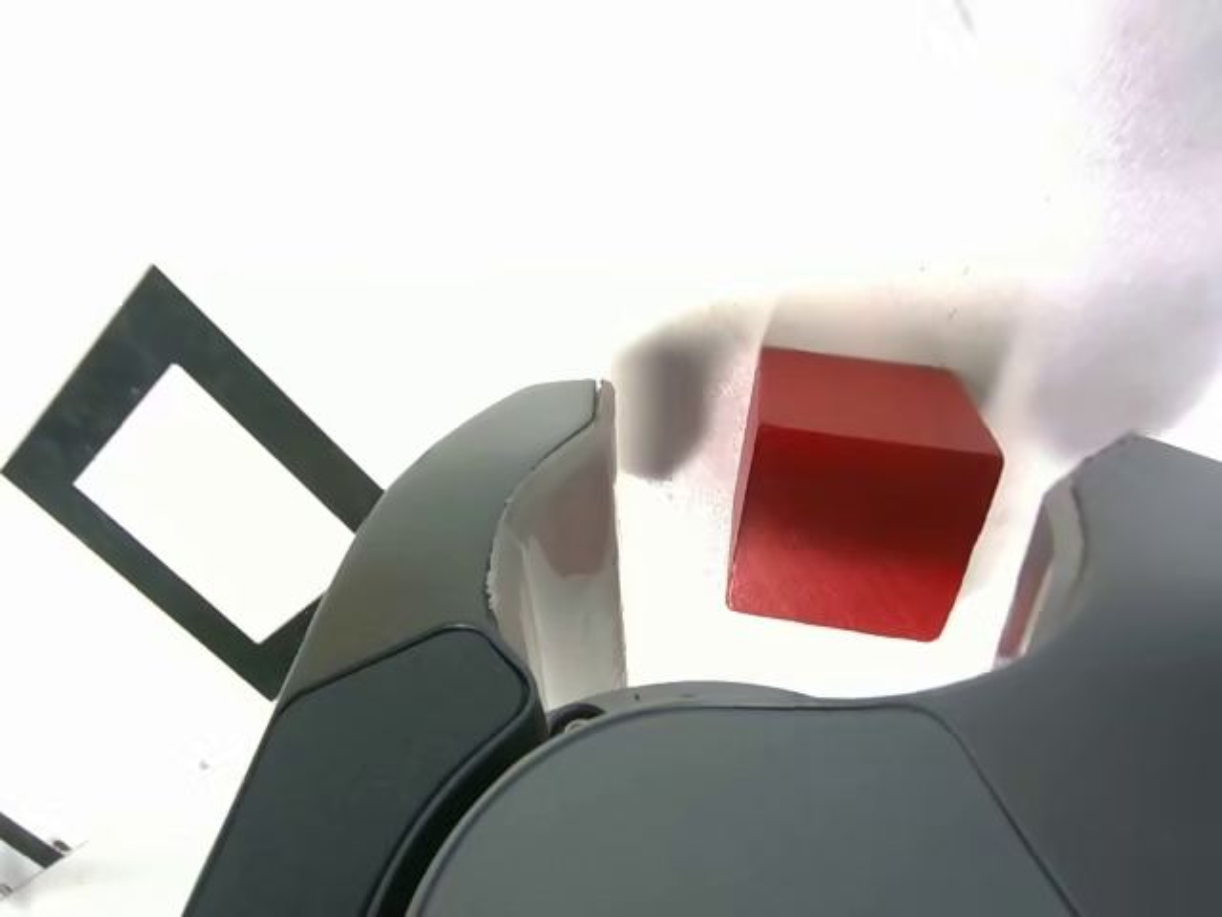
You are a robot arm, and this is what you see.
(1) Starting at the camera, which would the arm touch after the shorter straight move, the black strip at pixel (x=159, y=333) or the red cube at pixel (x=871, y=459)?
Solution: the red cube
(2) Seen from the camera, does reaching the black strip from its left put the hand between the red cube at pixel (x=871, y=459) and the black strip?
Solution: no
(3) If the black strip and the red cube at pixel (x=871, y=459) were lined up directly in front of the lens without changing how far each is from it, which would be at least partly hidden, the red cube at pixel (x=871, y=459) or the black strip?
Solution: the black strip
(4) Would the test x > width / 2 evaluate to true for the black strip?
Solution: no
